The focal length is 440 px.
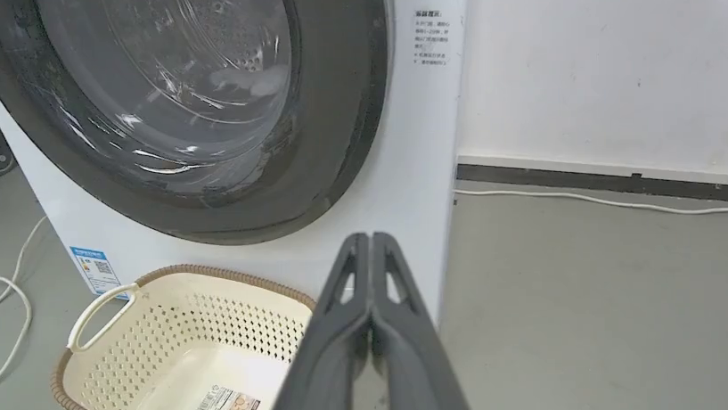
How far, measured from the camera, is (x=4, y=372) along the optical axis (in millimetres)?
671

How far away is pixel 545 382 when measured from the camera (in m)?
0.625

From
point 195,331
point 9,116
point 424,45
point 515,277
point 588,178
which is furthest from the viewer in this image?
point 588,178

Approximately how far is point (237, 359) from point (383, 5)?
22.03 inches

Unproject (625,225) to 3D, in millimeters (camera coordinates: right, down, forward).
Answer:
(549, 44, 910)

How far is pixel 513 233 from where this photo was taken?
0.911 m

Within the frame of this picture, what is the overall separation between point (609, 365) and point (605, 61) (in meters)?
0.583

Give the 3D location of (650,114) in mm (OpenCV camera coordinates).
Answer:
(589, -187, 899)

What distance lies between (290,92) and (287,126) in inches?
1.34

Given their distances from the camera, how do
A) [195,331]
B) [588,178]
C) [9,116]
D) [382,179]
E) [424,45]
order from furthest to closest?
[588,178]
[195,331]
[9,116]
[382,179]
[424,45]

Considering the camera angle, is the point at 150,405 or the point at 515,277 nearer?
the point at 150,405

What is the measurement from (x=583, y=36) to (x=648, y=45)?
0.398 feet

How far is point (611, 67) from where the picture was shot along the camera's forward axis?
0.870 metres

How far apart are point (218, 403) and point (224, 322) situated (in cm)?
11.8

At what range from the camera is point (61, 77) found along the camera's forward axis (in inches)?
19.91

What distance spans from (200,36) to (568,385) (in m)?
0.666

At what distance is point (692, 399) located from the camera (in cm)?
58.9

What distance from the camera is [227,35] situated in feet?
1.513

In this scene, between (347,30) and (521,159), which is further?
(521,159)

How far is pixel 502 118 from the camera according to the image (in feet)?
3.216

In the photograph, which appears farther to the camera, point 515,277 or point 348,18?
point 515,277

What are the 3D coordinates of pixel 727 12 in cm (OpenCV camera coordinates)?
(65.7, -34.9, 77.7)

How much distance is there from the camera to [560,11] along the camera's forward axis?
84.4 centimetres
